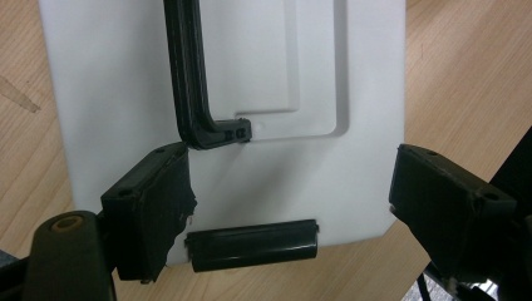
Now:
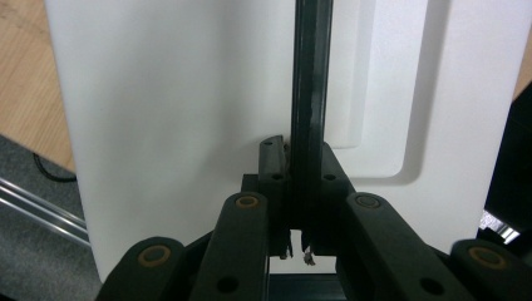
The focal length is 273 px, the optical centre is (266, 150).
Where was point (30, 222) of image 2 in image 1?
out of view
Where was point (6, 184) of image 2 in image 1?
out of view
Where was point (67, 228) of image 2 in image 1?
out of view
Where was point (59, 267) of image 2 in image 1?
out of view
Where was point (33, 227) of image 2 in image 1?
out of view
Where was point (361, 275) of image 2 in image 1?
on the gripper
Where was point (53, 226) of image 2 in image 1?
out of view
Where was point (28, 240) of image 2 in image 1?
out of view
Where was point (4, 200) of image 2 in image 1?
out of view
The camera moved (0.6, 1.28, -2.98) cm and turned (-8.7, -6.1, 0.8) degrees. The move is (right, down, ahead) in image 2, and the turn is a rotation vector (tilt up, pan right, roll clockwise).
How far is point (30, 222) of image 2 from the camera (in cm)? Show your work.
Same point in image 1: out of view, so can't triangulate
Depth: about 92.2 cm
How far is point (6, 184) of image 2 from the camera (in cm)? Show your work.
Same point in image 1: out of view, so can't triangulate
Depth: about 86.7 cm
